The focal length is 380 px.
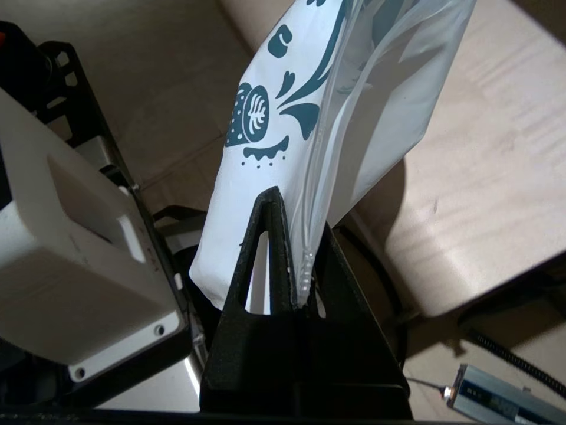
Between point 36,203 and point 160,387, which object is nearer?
point 36,203

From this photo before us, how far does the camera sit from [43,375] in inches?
15.77

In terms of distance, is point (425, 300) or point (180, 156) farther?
point (180, 156)

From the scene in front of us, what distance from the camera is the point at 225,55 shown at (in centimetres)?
138.7

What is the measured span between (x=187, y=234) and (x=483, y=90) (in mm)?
673

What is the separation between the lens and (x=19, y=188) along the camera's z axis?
226 millimetres

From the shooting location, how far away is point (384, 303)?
37.43 inches

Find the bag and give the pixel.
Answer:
(286, 88)

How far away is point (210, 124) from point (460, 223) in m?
1.086

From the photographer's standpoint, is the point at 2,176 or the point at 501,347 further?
the point at 501,347

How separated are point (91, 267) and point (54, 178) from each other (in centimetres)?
9.4

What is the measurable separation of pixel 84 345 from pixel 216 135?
0.986 m

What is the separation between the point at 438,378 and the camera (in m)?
0.908

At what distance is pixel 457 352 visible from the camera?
3.026 ft

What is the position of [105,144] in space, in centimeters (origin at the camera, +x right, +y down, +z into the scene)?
(-24.2, -9.3, 49.8)

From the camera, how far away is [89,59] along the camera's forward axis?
4.980 ft

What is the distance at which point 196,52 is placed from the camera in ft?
4.628

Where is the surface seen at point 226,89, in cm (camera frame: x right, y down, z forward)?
(-20.0, -42.9, 131.4)
